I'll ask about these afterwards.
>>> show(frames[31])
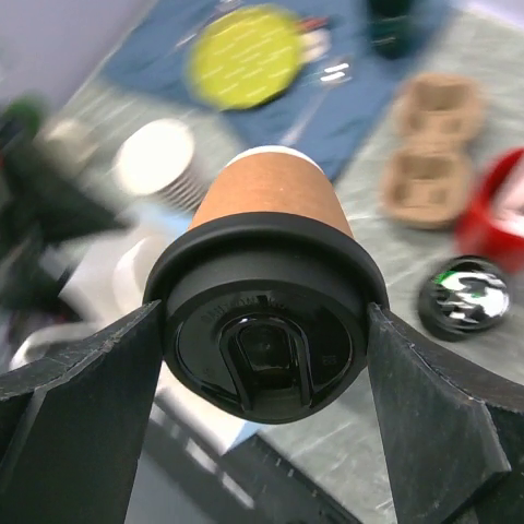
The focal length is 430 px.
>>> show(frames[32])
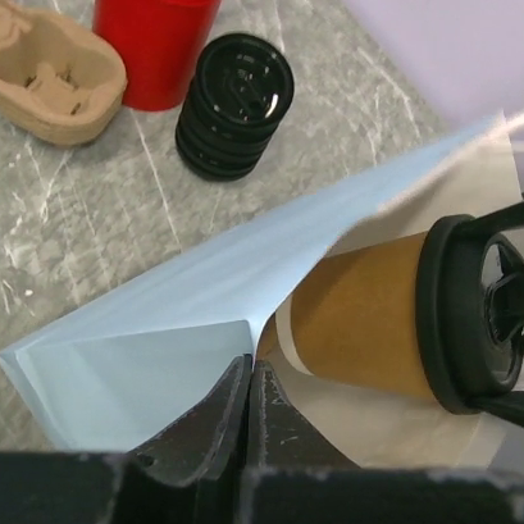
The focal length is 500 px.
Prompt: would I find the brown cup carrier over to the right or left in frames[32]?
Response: left

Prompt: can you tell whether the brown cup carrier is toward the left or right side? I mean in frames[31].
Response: right

